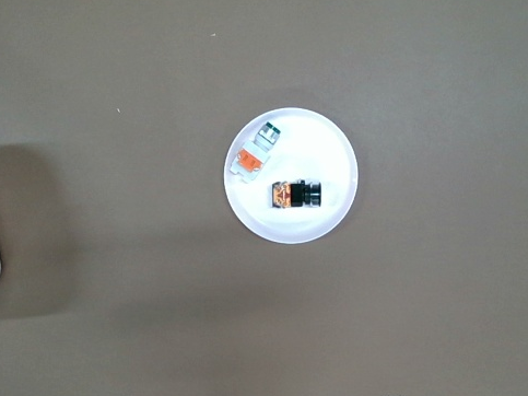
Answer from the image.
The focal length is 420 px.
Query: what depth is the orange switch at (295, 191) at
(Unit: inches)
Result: That's 22.7 in.
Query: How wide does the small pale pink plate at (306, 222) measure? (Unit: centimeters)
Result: It measures about 18.5 cm.
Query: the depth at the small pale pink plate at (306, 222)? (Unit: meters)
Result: Estimated at 0.604 m.
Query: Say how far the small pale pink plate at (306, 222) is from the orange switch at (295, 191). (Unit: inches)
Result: Looks like 2.0 in.
